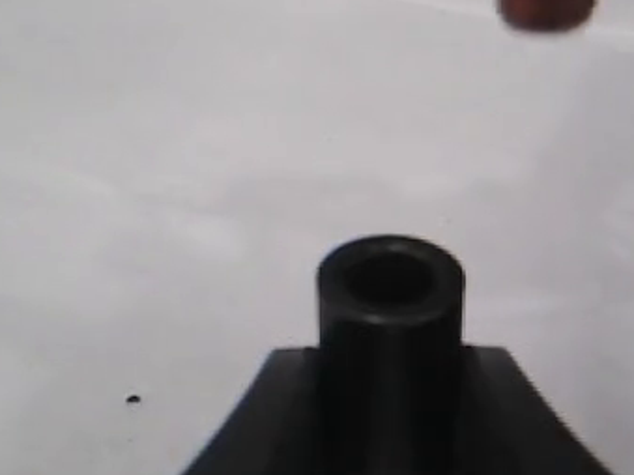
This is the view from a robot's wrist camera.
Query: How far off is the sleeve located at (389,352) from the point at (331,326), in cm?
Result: 0.8
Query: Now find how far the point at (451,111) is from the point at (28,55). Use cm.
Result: 23.9
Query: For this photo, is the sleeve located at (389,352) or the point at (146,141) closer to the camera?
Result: sleeve located at (389,352)
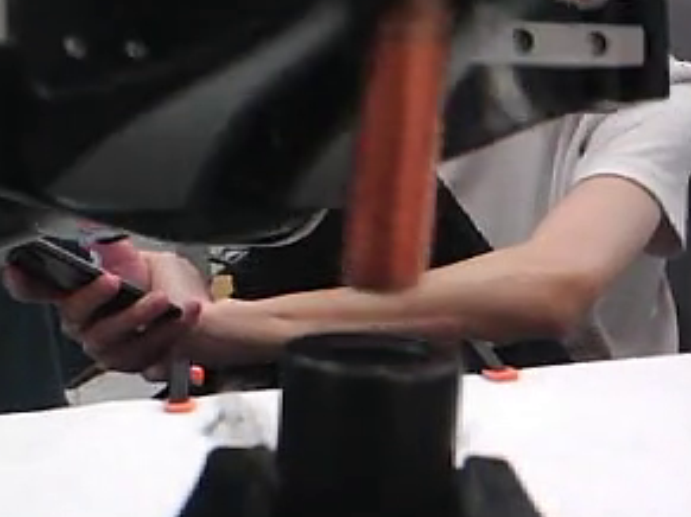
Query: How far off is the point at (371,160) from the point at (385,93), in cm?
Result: 0.7
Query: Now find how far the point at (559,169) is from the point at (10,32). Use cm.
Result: 86.3
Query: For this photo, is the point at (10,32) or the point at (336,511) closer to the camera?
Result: point at (336,511)
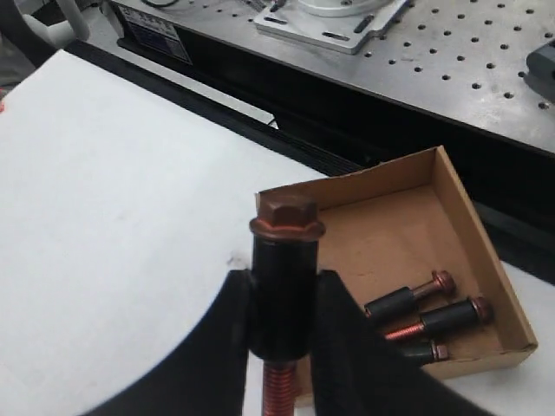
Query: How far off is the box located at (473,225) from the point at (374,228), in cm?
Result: 8.5
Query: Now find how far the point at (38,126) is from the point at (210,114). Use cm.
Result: 25.2
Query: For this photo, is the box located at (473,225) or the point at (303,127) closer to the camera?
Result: box located at (473,225)
